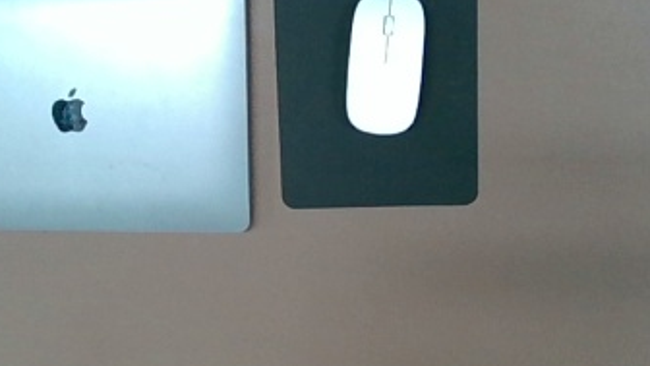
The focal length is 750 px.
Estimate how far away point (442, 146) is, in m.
0.625
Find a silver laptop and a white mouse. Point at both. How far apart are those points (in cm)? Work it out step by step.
Silver laptop: at (66, 101), depth ≈ 63.0 cm
White mouse: at (387, 22), depth ≈ 59.6 cm
Offset in the image plane ≈ 27.3 cm
Depth offset = 63.0 − 59.6 = 3.4 cm
Total distance = √(offset in the image plane² + depth offset²) = √(27.3² + 3.4²) = 27.5 cm
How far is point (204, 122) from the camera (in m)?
0.624
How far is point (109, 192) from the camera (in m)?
0.642
